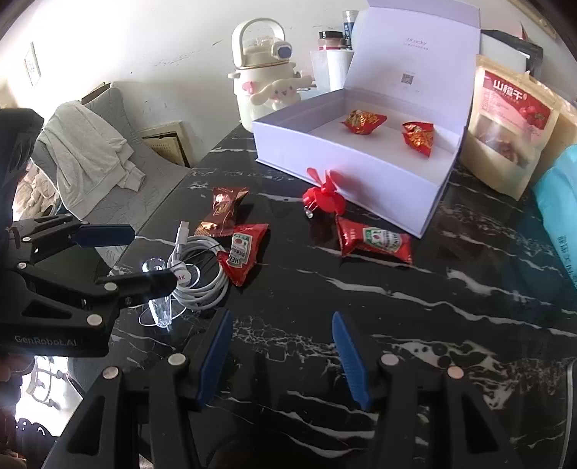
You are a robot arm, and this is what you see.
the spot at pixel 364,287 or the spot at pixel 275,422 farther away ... the spot at pixel 364,287
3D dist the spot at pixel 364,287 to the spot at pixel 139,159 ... 888 mm
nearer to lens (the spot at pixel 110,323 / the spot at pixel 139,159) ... the spot at pixel 110,323
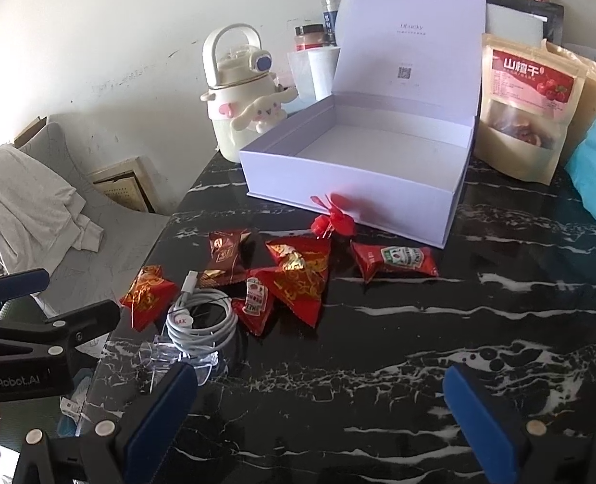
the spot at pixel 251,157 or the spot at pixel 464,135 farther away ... the spot at pixel 464,135
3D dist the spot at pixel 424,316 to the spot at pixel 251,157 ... 220 mm
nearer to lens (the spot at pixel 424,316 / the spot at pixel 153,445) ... the spot at pixel 153,445
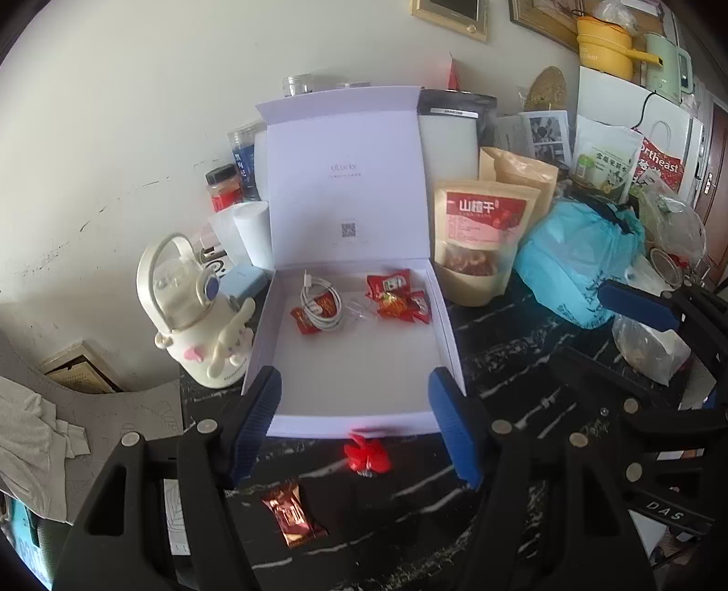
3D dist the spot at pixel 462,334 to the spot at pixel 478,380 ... 71 mm
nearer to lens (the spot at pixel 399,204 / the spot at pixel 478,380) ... the spot at pixel 478,380
